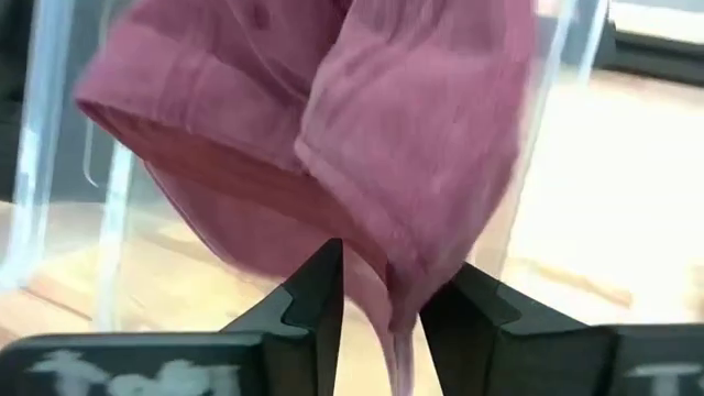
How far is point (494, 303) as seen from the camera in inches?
2.67

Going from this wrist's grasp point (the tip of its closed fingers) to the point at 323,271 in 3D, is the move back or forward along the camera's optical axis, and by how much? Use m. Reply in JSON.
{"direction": "back", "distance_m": 0.027}

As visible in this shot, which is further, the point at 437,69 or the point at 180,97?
the point at 180,97

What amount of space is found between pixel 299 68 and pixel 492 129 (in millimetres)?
65

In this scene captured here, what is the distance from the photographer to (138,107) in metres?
0.105

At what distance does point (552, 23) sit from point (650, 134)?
99 mm

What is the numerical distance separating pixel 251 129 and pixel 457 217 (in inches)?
2.66

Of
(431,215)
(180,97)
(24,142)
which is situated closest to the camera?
(431,215)

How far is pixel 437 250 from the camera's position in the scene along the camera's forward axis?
0.267 ft

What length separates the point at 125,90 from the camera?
105 millimetres

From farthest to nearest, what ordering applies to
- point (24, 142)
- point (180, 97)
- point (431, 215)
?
point (24, 142), point (180, 97), point (431, 215)

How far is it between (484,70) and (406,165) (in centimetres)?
2.8

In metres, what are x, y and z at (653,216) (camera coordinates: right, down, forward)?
(0.204, 0.013, 0.237)

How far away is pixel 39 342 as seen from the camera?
1.37 inches

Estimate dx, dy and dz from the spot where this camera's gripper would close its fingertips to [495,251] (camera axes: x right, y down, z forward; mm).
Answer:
(98, 23, 157)

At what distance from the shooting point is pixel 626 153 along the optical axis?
24.0 cm

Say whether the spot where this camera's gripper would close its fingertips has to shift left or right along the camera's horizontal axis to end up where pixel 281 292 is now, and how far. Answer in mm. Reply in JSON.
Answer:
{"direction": "left", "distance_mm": 24}

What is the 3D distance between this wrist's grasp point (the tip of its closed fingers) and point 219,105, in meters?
0.069

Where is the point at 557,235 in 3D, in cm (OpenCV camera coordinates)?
(14.8, 2.8, 25.4)

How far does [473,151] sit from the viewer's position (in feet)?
0.267

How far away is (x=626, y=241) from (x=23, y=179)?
1.214 ft

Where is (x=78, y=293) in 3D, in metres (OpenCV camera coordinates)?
(-0.293, 0.105, 0.381)

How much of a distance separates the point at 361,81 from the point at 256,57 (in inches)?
1.63

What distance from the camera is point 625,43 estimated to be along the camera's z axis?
0.225 meters

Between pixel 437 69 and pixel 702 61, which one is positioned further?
pixel 702 61

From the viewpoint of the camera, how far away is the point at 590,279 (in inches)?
9.81

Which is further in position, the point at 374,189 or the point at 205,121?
the point at 205,121
